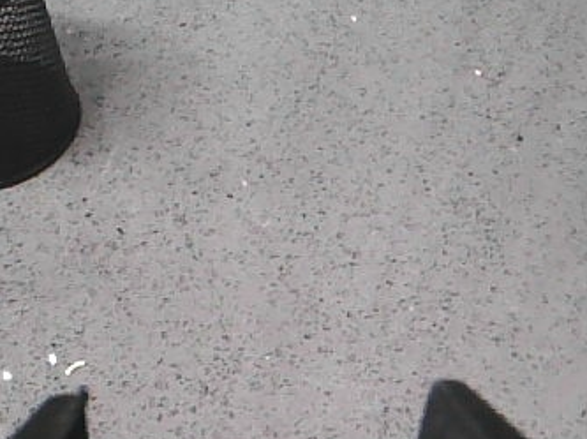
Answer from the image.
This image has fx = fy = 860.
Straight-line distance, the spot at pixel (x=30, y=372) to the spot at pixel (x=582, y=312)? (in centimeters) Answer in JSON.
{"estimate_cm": 21.2}
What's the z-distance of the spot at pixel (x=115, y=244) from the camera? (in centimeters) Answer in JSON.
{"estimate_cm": 36.0}
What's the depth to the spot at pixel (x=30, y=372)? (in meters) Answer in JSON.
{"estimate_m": 0.324}
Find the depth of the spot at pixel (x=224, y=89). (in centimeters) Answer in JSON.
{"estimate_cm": 41.3}
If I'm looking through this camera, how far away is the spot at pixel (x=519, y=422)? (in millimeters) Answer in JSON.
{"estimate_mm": 312}
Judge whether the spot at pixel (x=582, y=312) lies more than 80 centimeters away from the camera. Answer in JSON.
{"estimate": false}
